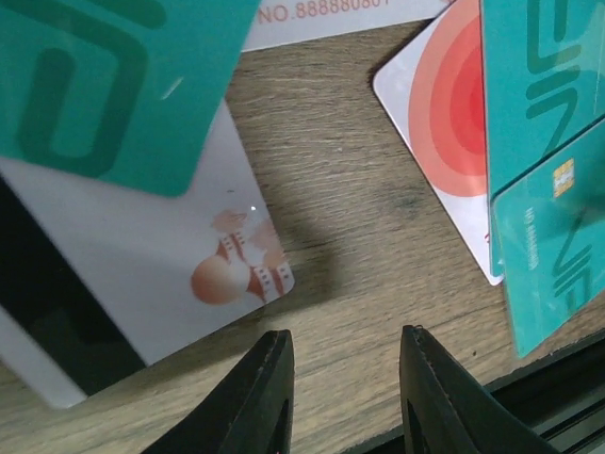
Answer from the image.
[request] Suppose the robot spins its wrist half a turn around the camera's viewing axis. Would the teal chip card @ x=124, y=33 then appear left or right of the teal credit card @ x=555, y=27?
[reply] right
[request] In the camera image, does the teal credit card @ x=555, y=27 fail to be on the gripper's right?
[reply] no
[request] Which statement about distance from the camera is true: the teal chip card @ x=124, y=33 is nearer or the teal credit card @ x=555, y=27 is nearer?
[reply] the teal chip card is nearer
